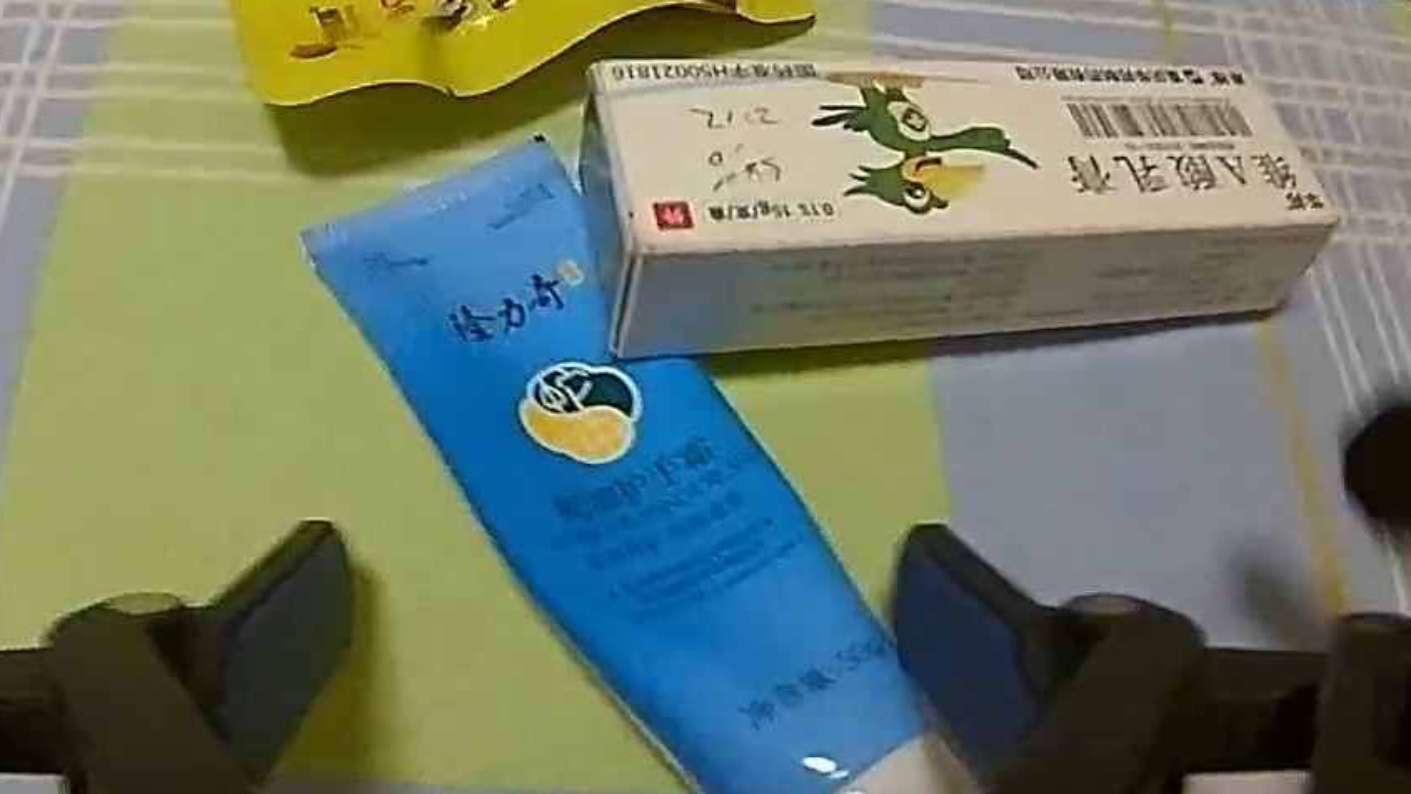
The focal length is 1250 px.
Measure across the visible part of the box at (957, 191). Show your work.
Real size ≈ 4.3 cm
Opposite edges: (951, 64), (965, 334)
Apparent size = √((965 - 951)² + (334 - 64)²) = 270 px
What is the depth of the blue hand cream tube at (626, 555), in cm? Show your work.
Real size ≈ 3.9 cm
Opposite edges: (545, 613), (766, 457)
Apparent size = √((766 - 545)² + (613 - 457)²) = 271 px
Distance from the camera = focal length × real size / apparent size = 1250 × 3.9 / 271 = 18.0 cm
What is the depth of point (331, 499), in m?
0.179
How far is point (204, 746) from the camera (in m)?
0.079
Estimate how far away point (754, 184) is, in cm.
17.9
